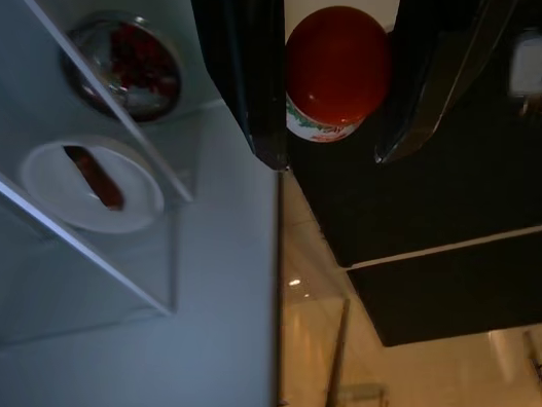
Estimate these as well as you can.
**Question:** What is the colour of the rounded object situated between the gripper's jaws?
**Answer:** Red, with a patterned white base

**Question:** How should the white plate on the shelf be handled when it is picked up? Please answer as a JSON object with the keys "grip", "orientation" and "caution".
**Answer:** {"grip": "Hold the plate securely by its rim", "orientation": "Keep it level", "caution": "Avoid tipping off the item resting on it or striking the shelf edges"}

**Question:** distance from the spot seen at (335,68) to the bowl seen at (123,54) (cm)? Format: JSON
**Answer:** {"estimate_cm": 56.4}

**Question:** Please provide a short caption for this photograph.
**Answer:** Robot gripper beside an open refrigerator

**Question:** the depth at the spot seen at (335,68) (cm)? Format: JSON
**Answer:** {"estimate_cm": 8.1}

